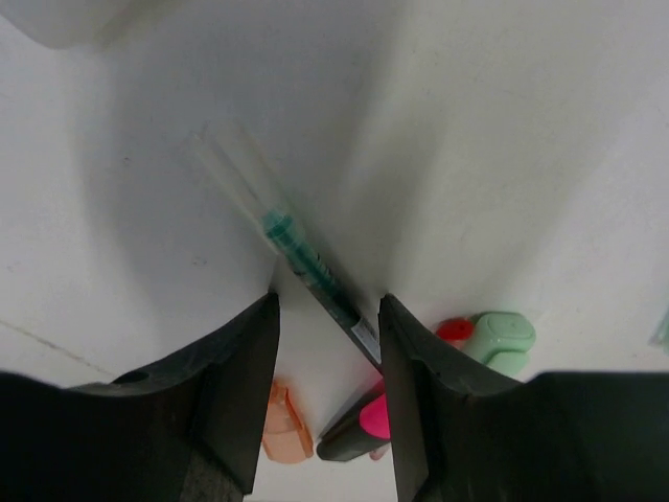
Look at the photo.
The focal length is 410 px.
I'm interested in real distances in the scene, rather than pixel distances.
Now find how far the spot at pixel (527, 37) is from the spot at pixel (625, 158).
~4.8cm

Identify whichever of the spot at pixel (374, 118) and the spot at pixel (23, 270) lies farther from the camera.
the spot at pixel (23, 270)

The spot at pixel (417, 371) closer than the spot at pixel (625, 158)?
yep

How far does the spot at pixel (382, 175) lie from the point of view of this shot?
~11.0cm

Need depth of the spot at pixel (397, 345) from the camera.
~9.6cm

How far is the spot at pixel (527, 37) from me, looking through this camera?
~8.6cm

